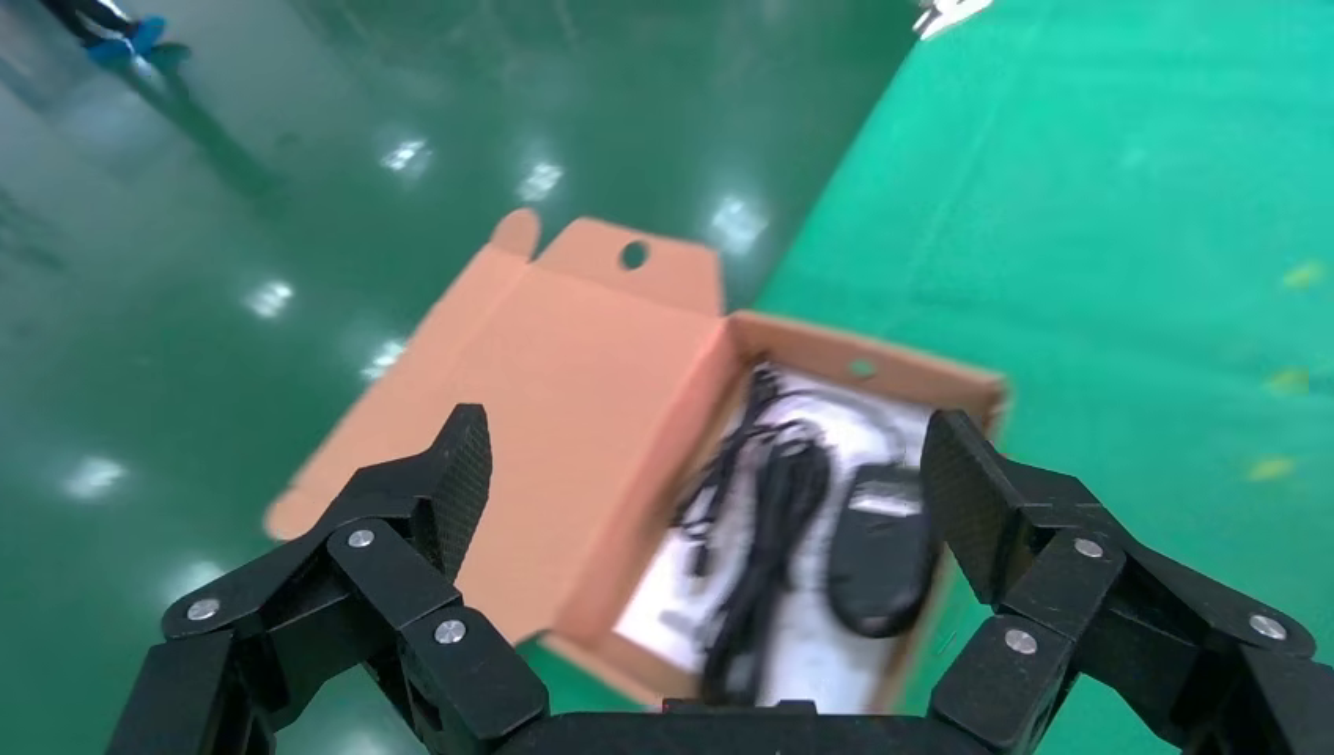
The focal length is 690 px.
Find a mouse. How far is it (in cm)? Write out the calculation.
Location: (881, 551)
Opposite edges: (857, 632), (912, 469)
Size in the image = √((912 − 857)² + (632 − 469)²) = 172 px
Physical size ≈ 9.2 cm
Depth = focal length × physical size ÷ size in the image = 690 × 9.2 ÷ 172 = 36.9 cm
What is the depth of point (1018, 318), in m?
0.429
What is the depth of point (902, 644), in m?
0.343
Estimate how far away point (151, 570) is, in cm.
51.1
